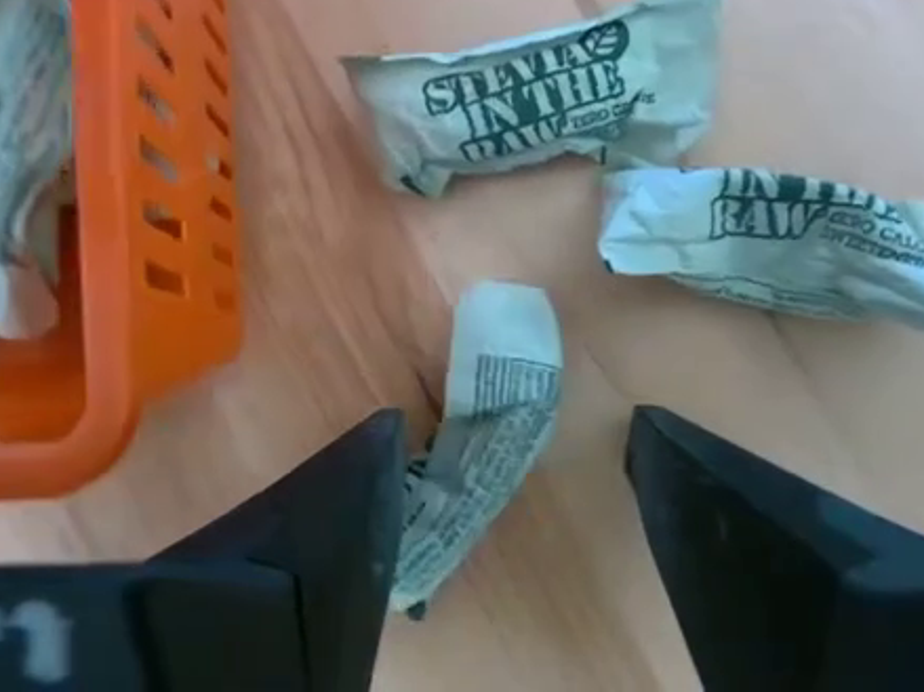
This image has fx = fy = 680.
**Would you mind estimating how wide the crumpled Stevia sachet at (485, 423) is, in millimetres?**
16 millimetres

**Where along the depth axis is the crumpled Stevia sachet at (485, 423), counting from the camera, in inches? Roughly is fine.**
4 inches

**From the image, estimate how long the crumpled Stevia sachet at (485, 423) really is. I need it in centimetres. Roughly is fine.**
5 centimetres

